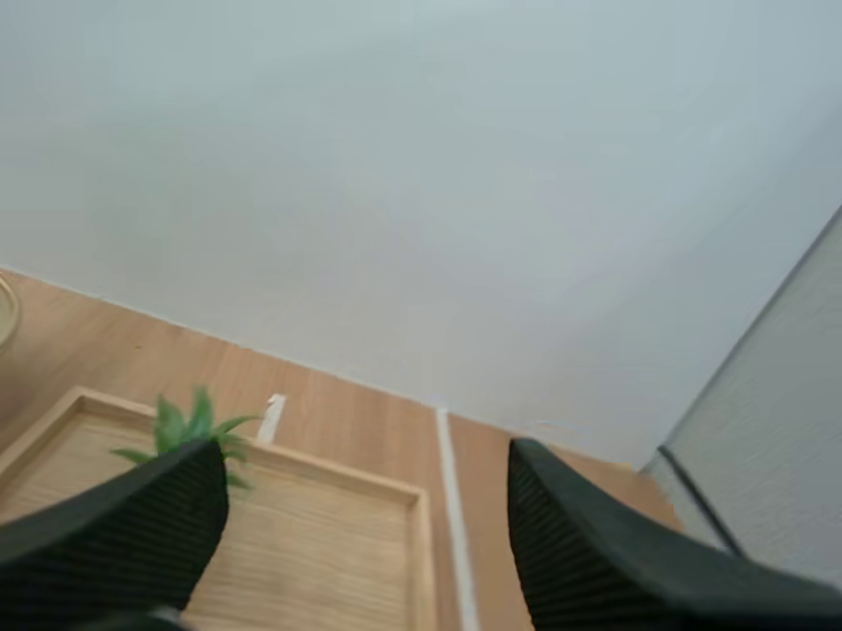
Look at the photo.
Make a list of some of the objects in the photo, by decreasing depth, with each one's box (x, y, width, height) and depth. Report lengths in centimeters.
- wooden tray: [0, 388, 435, 243], 32.8 cm
- round wicker basket: [0, 276, 21, 78], 30.9 cm
- green plant: [112, 386, 148, 103], 30.1 cm

